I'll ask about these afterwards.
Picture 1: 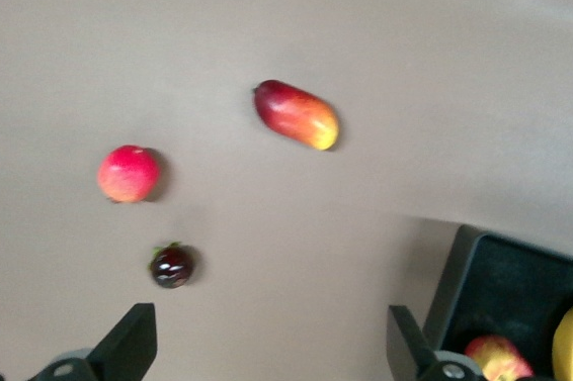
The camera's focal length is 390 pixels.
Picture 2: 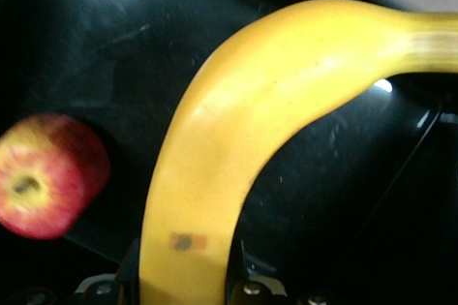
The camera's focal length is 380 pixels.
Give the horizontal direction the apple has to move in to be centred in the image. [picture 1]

Left

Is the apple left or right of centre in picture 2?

Left

